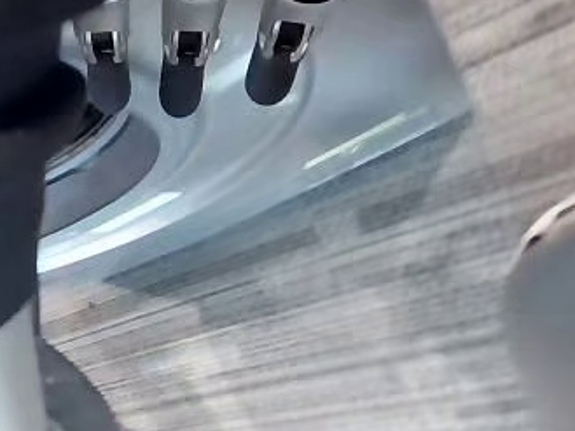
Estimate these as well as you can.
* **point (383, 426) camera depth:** 636mm
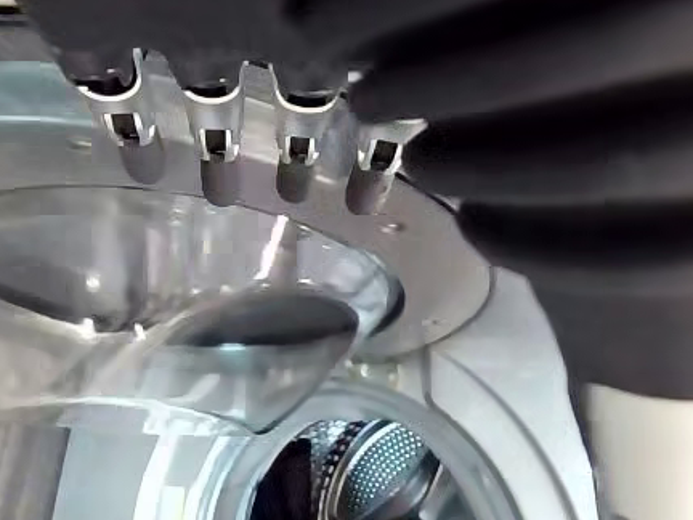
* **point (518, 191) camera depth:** 69mm
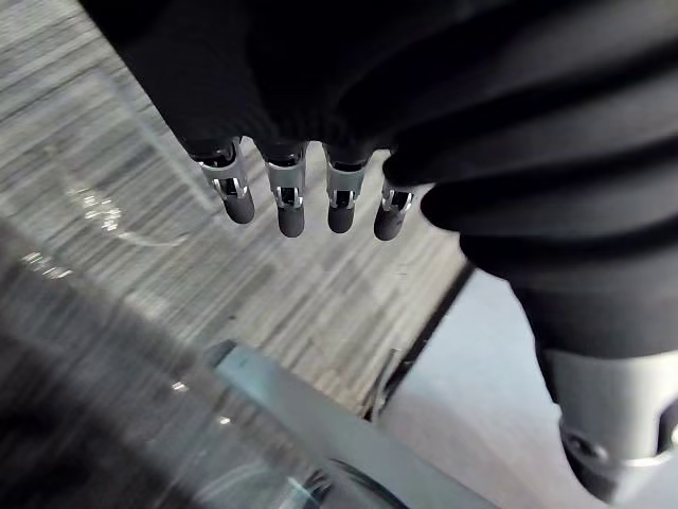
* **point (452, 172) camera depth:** 63mm
